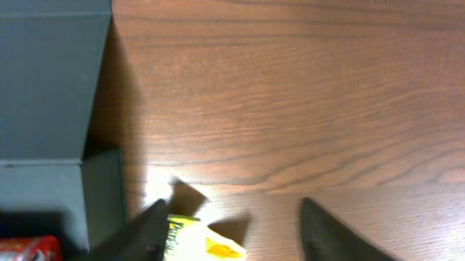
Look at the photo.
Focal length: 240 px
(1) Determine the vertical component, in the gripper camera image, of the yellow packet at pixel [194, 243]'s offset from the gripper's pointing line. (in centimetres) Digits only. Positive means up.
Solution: -20.4
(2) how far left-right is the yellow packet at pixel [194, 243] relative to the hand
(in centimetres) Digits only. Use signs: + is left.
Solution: 5.0
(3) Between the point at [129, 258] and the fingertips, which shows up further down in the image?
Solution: the point at [129, 258]
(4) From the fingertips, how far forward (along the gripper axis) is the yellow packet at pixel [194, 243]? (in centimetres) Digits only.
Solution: 15.5
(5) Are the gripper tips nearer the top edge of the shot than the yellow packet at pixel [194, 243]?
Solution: yes
